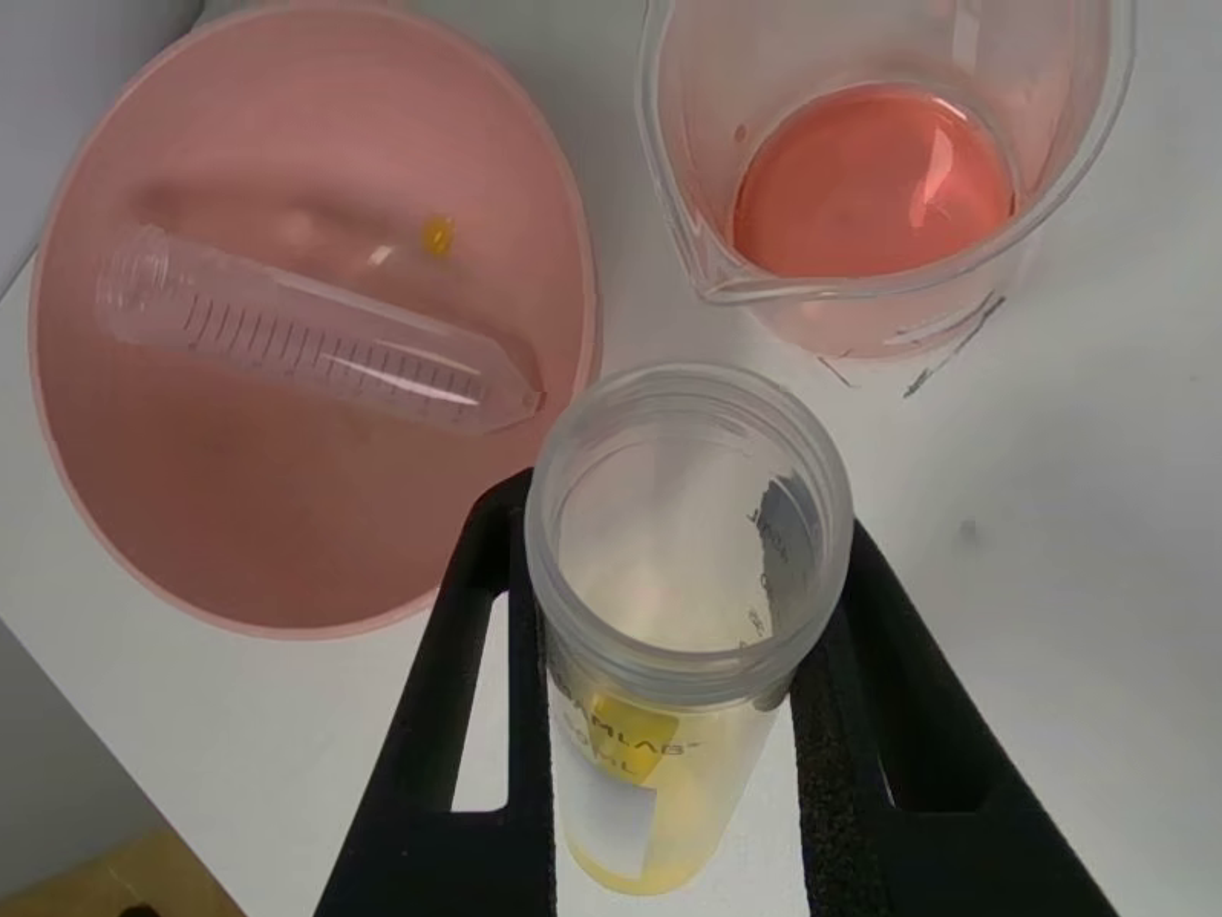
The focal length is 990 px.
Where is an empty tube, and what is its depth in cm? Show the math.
Position in the image: (317, 328)
Opposite edges: (98, 270), (529, 411)
Size in the image = sqrt((529 - 98)^2 + (411 - 270)^2) = 453 px
Actual size: about 11.9 cm
Depth = focal length * actual size / size in the image = 990 * 11.9 / 453 = 26.0 cm
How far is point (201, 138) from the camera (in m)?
0.259
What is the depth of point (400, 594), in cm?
24.3
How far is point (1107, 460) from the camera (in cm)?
25.1
